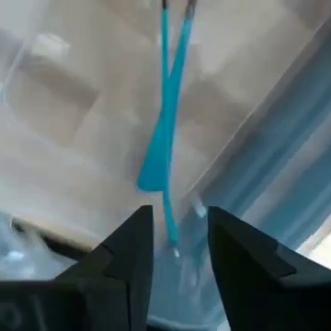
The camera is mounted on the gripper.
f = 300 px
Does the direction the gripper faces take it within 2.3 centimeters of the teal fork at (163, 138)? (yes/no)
yes

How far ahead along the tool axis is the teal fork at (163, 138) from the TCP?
~6.9 centimeters

